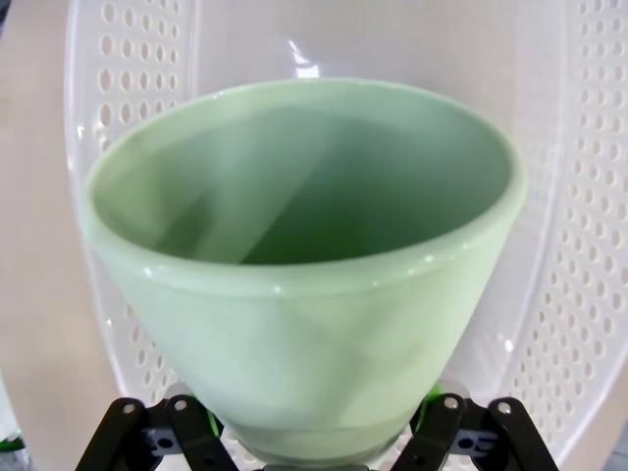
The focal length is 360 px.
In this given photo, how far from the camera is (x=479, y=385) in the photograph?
0.666 ft

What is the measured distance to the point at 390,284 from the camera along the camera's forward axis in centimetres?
4.6

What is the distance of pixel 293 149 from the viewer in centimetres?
11.1

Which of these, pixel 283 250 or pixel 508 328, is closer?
pixel 283 250

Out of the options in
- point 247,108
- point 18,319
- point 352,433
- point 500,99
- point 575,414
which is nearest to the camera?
point 352,433

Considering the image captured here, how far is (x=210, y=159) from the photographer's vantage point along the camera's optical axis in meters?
0.103

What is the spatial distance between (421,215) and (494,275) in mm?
115

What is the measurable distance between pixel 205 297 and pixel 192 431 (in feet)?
0.194

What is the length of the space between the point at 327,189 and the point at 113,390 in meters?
0.226

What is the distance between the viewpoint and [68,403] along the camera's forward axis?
231mm

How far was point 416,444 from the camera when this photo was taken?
3.08 inches

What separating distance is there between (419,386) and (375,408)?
0.46 inches

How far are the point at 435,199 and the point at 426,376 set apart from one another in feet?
0.169

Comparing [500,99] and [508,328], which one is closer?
[500,99]

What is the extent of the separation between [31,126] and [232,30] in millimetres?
170

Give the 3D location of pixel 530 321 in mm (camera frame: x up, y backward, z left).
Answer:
(-45, -191, -134)

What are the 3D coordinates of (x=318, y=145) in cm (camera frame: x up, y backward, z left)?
(3.3, -11.1, -0.1)

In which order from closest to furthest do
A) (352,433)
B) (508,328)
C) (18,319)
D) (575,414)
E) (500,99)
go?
(352,433) < (575,414) < (500,99) < (508,328) < (18,319)

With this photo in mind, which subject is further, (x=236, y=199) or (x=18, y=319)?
(x=18, y=319)

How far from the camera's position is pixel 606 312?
118mm

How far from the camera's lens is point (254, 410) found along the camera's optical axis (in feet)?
0.230

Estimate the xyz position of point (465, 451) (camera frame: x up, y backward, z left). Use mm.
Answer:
(-61, -88, -45)

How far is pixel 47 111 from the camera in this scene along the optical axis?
0.635ft
